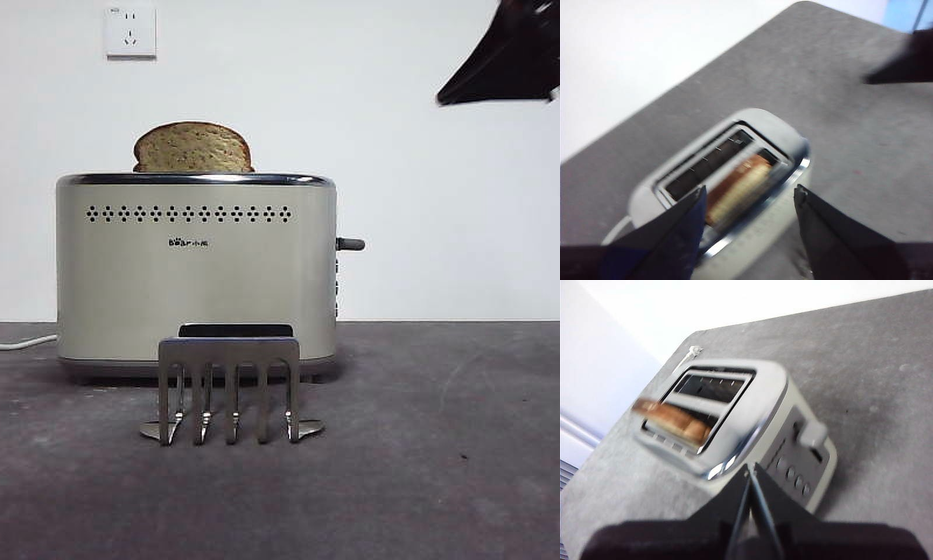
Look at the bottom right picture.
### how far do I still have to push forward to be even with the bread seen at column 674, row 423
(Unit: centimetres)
About 16.0 cm

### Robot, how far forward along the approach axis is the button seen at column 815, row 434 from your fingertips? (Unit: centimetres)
About 13.0 cm

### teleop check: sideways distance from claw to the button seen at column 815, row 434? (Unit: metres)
0.062 m right

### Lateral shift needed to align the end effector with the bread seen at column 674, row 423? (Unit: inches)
3.3 in left

